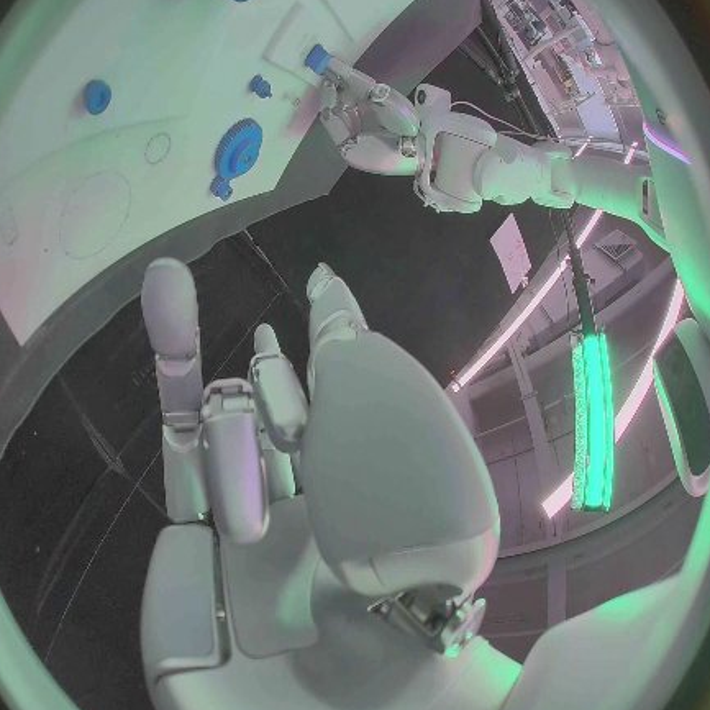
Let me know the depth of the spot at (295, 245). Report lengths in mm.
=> 943 millimetres
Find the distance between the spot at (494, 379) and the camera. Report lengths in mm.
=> 2727 millimetres
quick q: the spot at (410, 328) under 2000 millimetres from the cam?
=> yes
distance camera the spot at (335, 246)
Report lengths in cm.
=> 96.6 centimetres
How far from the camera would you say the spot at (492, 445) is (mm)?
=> 2542 millimetres
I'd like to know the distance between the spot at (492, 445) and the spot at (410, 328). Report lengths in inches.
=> 93.4 inches
